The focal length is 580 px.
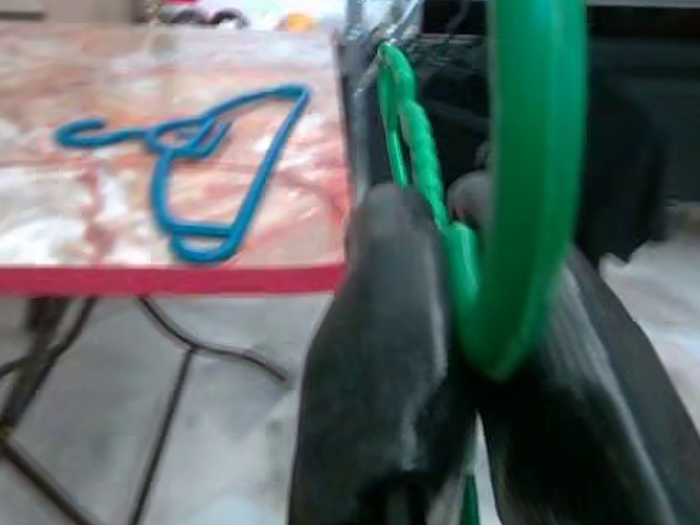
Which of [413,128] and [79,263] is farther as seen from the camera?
[79,263]

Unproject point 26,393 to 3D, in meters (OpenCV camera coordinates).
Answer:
(-0.383, 0.155, 0.700)

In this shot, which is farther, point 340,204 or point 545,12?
point 340,204

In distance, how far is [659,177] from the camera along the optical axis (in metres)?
0.774

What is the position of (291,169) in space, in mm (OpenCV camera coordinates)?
(-41, -67, 411)

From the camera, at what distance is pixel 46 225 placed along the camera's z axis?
1.080 ft

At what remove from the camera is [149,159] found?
419 mm

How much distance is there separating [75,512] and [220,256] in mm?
600

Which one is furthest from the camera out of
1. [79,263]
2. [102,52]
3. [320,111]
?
[102,52]

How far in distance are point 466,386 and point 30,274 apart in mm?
294

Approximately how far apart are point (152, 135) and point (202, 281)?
20.0cm

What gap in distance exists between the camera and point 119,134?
0.456m

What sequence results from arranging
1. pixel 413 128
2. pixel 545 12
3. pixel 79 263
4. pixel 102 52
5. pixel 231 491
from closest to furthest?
pixel 545 12 → pixel 413 128 → pixel 79 263 → pixel 102 52 → pixel 231 491

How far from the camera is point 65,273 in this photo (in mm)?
298

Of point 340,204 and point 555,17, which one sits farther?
point 340,204

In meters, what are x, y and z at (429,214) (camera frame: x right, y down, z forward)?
(0.011, -0.007, 0.079)

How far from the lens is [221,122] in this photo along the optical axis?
0.495 meters

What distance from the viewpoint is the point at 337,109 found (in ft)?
1.801

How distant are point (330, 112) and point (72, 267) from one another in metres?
0.309

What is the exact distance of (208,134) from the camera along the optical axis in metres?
0.467

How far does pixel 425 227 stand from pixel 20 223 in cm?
32.4

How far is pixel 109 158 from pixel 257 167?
0.110 m

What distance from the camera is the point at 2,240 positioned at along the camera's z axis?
12.34 inches
